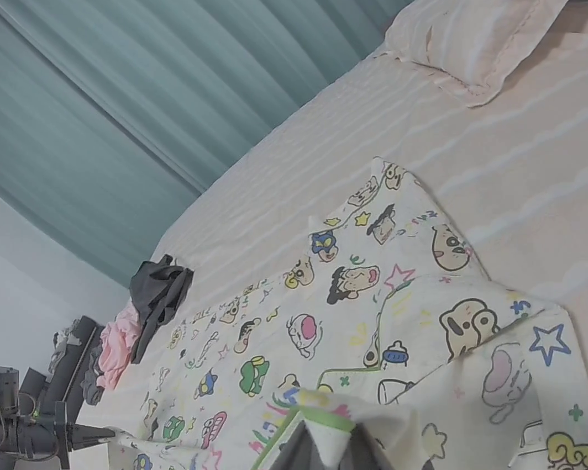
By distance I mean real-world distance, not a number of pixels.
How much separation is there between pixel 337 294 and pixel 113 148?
1956 mm

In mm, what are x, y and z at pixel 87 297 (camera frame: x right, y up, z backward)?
(-1920, -519, -2301)

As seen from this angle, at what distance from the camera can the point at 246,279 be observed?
469 millimetres

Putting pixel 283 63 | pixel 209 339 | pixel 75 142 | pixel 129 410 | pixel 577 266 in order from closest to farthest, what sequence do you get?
pixel 577 266
pixel 209 339
pixel 129 410
pixel 283 63
pixel 75 142

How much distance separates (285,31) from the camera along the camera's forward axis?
1260 millimetres

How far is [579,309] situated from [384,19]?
1586mm

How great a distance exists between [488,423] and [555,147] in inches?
9.89

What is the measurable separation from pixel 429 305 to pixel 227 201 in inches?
34.25

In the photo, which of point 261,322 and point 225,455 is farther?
point 261,322

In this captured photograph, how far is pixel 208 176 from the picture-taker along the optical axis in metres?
1.783

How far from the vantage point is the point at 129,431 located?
1.486ft

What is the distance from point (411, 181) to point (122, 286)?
292.3cm

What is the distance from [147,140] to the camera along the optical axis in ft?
5.423

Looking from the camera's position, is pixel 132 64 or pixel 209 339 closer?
pixel 209 339

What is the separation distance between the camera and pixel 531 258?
0.539ft

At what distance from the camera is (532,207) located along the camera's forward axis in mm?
187

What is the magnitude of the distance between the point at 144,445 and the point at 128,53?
1778mm

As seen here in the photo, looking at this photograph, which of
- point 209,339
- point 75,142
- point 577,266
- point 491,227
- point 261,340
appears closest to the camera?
point 577,266

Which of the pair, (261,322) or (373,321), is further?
(261,322)

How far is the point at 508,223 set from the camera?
0.645 feet

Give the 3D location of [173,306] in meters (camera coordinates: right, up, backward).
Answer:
(-0.290, -0.163, -0.646)

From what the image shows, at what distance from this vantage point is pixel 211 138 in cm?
162.9

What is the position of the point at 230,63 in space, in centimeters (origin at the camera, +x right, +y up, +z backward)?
(-33.7, 88.4, -137.1)
